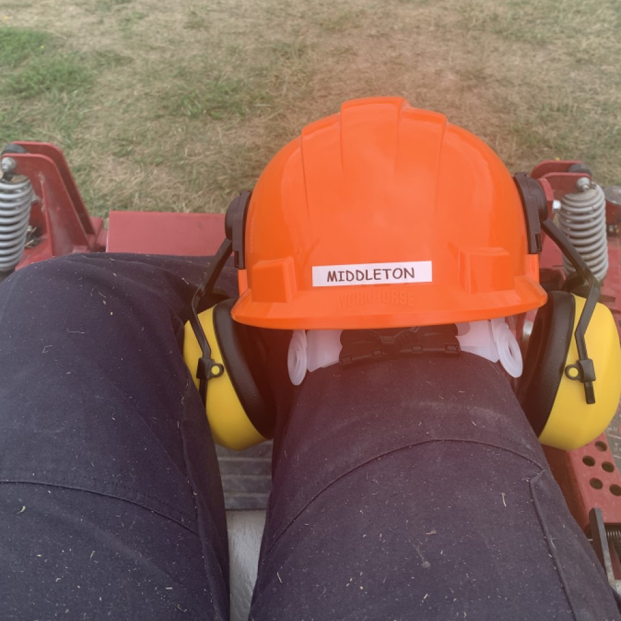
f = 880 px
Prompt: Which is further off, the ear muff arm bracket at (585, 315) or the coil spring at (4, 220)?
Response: the coil spring

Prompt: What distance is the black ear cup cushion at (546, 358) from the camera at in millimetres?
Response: 671 millimetres

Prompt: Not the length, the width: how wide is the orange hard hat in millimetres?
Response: 208 millimetres

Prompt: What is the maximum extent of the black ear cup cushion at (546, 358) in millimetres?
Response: 109 millimetres

